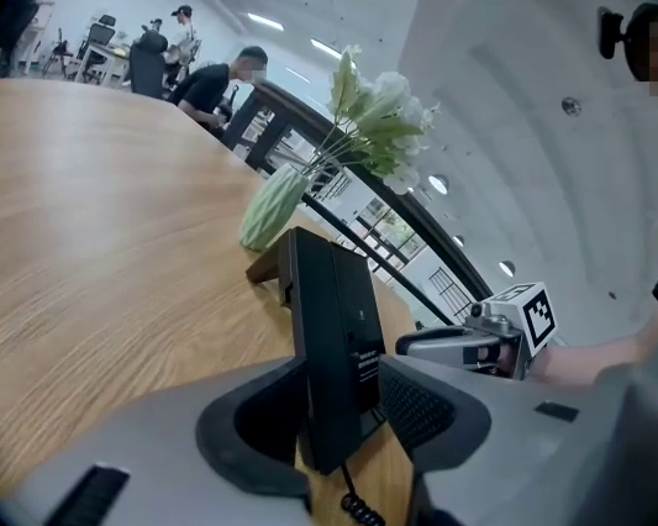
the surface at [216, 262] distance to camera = 20.3cm
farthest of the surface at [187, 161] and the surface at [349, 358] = the surface at [187, 161]
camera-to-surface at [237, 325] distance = 16.6cm
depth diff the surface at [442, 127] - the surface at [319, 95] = -62.6cm
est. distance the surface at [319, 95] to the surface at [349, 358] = 553.2cm
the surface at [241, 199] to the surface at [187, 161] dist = 14.7cm
